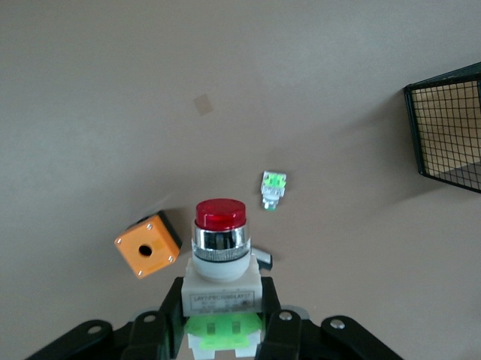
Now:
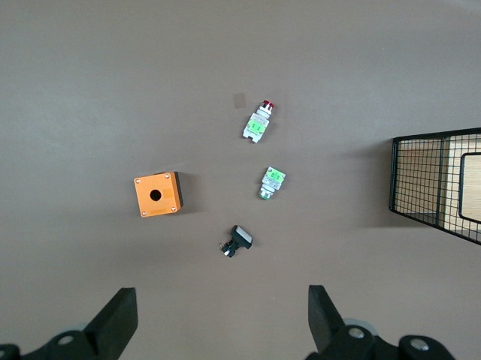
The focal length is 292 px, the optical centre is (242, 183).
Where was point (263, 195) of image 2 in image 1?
[267, 207]
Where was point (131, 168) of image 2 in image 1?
[109, 222]
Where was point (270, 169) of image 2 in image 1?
[266, 174]
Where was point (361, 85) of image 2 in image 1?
[346, 35]
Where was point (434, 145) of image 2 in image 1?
[466, 89]
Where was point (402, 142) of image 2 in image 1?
[416, 92]
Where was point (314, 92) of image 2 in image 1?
[290, 63]
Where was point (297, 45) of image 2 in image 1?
[250, 10]
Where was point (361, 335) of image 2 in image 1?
on the gripper
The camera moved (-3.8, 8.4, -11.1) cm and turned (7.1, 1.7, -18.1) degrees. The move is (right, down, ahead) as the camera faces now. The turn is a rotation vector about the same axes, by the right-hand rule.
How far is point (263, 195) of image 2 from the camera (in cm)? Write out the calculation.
Match in image 1: (267, 207)
Lens distortion: small
Corrected for the turn = (267, 207) rotated by (-7.1, -1.7, 18.1) degrees = (244, 249)
Parallax in y = 249 − 195 = 54 px
Pixels from centre = 249 − 183 = 66 px
Depth = (focal length × move down − pixels from centre × move ahead) / parallax = (292 × 8.4 − 66 × (-11.1)) / 54 = (2452.8 − (-732.6)) / 54 = 3185.4 / 54 = 59.0 cm
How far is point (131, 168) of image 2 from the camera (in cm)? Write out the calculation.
Match in image 1: (109, 222)
Lens distortion: small
Corrected for the turn = (109, 222) rotated by (-7.1, -1.7, 18.1) degrees = (85, 213)
Parallax in x = 85 − 131 = -46 px
Pixels from centre = 85 − 242 = -157 px
Depth = (focal length × move right − pixels from centre × move ahead) / parallax = (292 × (-3.8) − (-157) × (-11.1)) / (-46) = (-1109.6 − 1742.7) / (-46) = -2852.3 / (-46) = 62.0 cm
